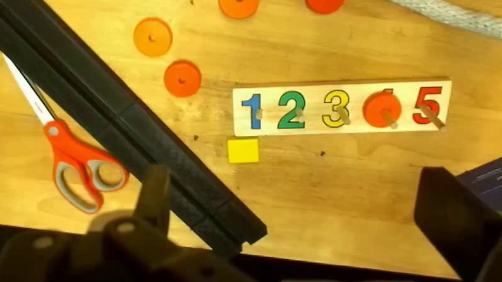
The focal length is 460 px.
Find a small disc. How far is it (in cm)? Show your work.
Pixel: (374, 109)
Opposite edges: (363, 117), (400, 104)
Apparent size = √((400 - 363)² + (117 - 104)²) = 39 px
Real size ≈ 3.8 cm
Depth = focal length × real size / apparent size = 460 × 3.8 / 39 = 44.8 cm
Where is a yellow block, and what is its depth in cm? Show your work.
Pixel: (243, 150)
Opposite edges: (227, 150), (259, 150)
Apparent size = 259 - 227 = 32 px
Real size ≈ 3.4 cm
Depth = focal length × real size / apparent size = 460 × 3.4 / 32 = 48.9 cm
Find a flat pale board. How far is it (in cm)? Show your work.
Pixel: (312, 99)
Opposite edges: (232, 112), (449, 105)
Apparent size = √((449 - 232)² + (112 - 105)²) = 217 px
Real size ≈ 21.4 cm
Depth = focal length × real size / apparent size = 460 × 21.4 / 217 = 45.4 cm
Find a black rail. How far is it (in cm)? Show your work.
Pixel: (67, 61)
Opposite edges: (32, 82), (76, 35)
Apparent size = √((76 - 32)² + (82 - 35)²) = 64 px
Real size ≈ 6.6 cm
Depth = focal length × real size / apparent size = 460 × 6.6 / 64 = 47.4 cm
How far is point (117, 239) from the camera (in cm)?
11.0
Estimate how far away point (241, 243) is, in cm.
54.0
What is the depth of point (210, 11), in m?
0.441
